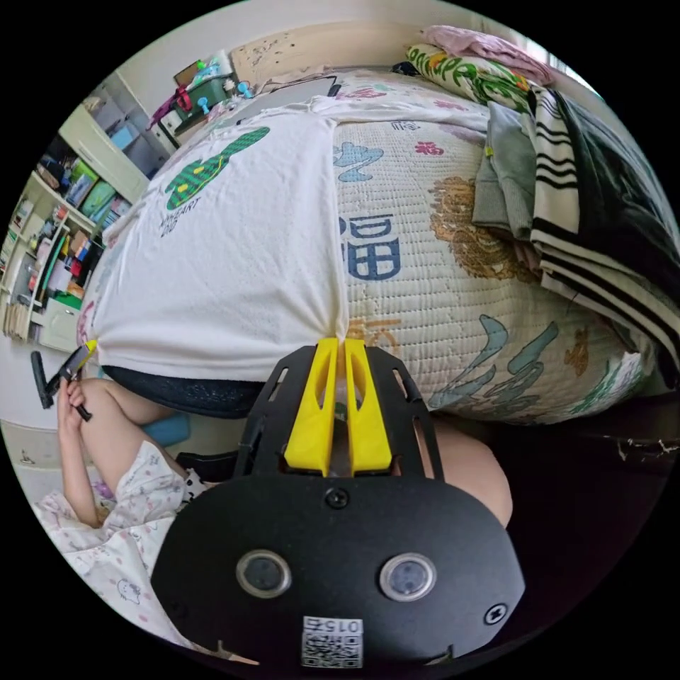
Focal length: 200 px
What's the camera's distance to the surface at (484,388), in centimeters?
About 39 cm.
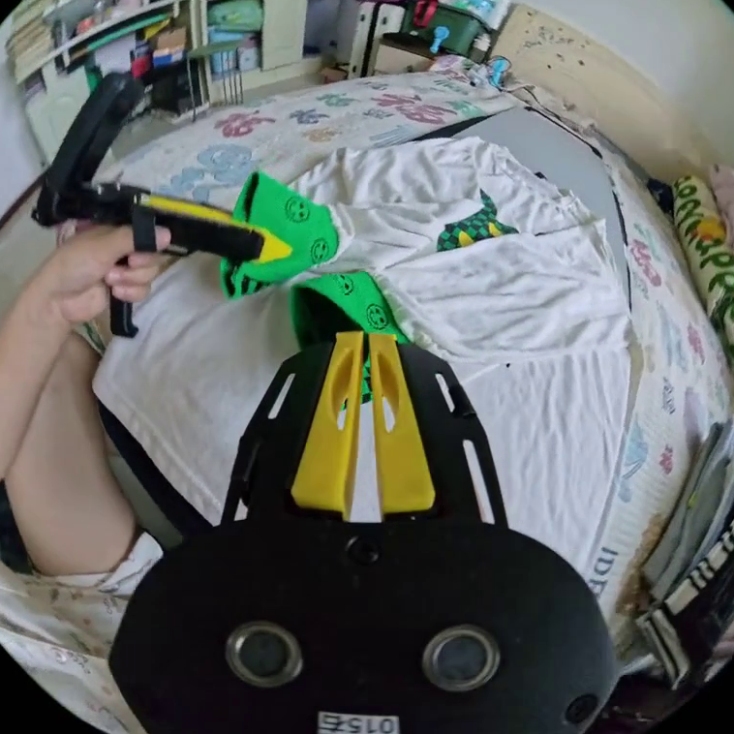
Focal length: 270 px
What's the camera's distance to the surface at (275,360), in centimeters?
About 75 cm.
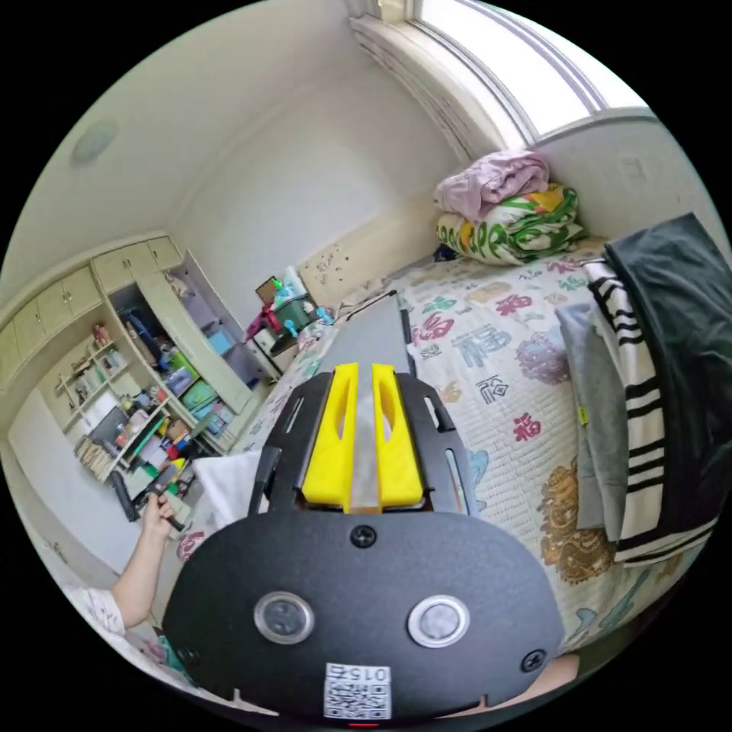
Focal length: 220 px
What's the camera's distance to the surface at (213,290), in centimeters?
About 539 cm.
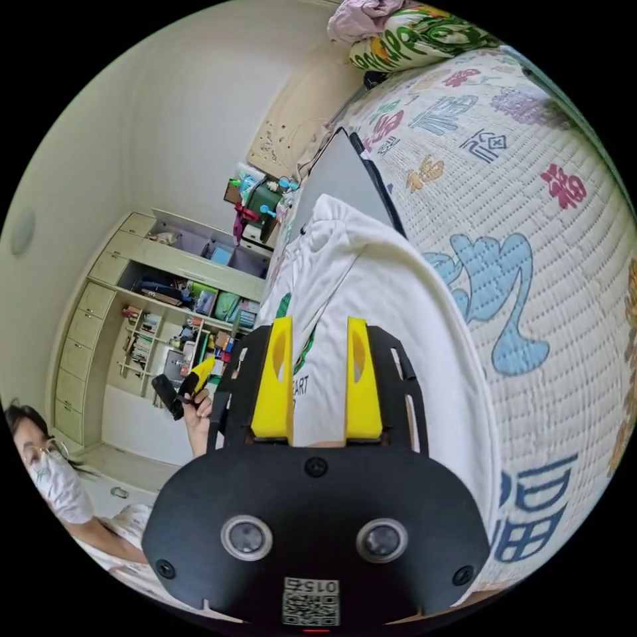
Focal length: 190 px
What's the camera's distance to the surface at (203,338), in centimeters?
About 578 cm.
